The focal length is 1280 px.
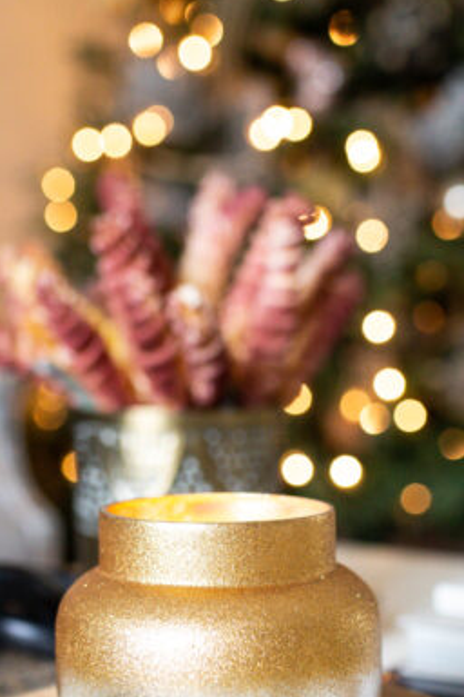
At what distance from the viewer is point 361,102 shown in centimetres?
228

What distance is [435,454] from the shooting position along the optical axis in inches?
86.7

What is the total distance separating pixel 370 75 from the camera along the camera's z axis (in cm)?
231

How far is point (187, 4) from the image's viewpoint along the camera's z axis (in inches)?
95.6

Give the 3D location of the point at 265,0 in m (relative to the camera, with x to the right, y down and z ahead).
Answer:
(0.06, -0.59, 2.26)

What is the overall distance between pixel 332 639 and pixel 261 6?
2001 mm

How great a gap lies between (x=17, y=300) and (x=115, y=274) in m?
0.14

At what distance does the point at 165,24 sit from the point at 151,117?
0.21 metres

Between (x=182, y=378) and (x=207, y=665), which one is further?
(x=182, y=378)

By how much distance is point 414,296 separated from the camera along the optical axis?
7.48 feet

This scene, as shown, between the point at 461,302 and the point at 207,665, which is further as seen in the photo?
the point at 461,302

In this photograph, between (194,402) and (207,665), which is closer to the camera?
(207,665)

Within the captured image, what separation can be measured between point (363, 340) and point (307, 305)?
1.39 meters

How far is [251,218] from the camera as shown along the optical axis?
0.84 m

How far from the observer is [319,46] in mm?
2329

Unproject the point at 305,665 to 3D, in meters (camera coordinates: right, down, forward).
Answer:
(0.02, 0.09, 0.38)

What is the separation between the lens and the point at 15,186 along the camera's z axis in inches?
110

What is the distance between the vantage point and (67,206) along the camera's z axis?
94.0 inches

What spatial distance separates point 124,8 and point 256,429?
190 cm

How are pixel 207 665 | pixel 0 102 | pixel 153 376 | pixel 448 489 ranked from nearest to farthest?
pixel 207 665 → pixel 153 376 → pixel 448 489 → pixel 0 102

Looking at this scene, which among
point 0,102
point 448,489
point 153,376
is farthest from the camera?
point 0,102

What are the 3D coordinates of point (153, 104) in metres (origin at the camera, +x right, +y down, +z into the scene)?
(-0.14, -0.43, 2.33)

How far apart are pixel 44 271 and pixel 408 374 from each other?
5.04 feet
